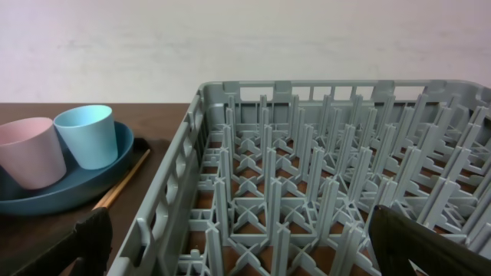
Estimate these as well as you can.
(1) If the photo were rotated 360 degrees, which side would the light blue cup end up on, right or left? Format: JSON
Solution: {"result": "left"}
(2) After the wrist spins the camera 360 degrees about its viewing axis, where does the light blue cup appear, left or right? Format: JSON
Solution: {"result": "left"}
